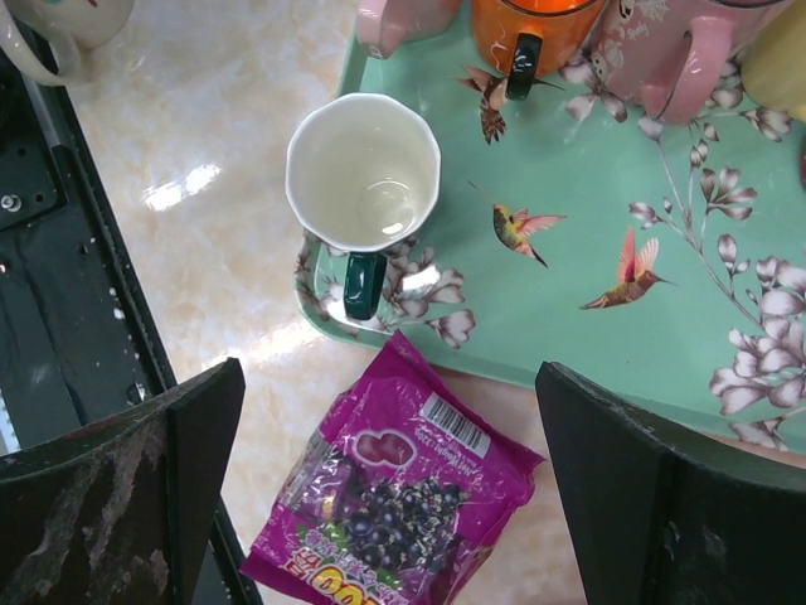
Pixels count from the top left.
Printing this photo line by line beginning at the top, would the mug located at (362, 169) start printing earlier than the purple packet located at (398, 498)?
Yes
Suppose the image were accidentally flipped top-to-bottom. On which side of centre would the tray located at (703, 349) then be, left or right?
Right
